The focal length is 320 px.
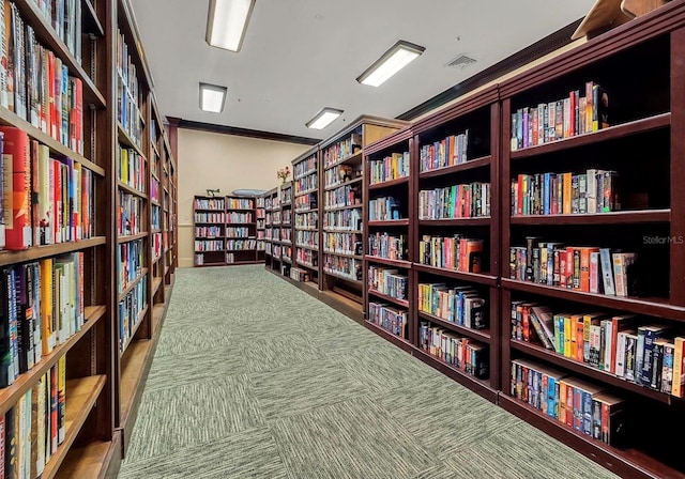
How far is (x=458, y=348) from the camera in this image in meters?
2.02

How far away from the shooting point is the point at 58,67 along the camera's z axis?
3.01ft

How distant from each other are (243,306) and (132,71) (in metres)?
2.58

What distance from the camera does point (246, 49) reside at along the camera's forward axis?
4141 millimetres

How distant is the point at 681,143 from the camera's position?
1100 mm

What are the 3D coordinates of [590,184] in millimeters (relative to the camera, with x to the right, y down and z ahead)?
(1087, -242, 1404)

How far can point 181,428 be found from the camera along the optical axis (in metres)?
1.53

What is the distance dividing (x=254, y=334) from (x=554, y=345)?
2.25 meters

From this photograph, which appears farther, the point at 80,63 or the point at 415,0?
the point at 415,0

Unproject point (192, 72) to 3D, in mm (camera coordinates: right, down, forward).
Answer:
(-2227, -2480, 4738)

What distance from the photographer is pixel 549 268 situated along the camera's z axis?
1553 millimetres

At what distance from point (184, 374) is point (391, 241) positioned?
1.81 meters

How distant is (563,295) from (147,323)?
2.66 metres

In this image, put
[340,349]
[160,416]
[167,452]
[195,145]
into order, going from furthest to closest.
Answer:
[195,145]
[340,349]
[160,416]
[167,452]

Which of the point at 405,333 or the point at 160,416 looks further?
the point at 405,333

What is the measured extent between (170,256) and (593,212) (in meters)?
5.22

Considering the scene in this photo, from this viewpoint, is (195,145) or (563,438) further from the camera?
(195,145)

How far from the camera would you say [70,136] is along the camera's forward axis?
3.34 ft

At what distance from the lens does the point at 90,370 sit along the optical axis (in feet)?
4.09

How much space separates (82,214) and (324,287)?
3.28 m

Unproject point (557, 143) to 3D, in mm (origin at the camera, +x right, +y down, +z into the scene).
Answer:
(1012, -452, 1509)

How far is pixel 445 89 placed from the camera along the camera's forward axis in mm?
5242

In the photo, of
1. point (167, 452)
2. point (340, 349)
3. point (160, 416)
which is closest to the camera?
point (167, 452)
